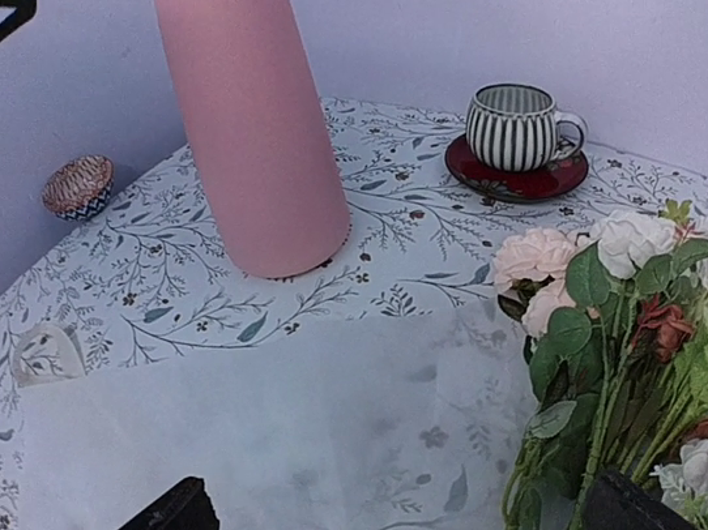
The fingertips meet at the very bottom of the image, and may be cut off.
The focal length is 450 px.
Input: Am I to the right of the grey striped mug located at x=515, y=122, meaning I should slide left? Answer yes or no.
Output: no
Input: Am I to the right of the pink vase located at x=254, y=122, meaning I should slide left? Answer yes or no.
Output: yes
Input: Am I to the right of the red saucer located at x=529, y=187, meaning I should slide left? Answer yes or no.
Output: no
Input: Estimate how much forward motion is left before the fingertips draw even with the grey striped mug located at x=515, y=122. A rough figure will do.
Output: 37cm more.
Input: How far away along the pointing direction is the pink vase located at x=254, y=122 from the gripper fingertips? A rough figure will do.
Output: 24cm or so.
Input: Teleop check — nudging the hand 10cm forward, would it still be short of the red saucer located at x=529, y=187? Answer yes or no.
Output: yes
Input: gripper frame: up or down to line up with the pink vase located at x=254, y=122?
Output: It's up.
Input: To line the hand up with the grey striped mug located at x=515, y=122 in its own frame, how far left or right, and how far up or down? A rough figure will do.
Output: Go 12cm to the right and 5cm up.
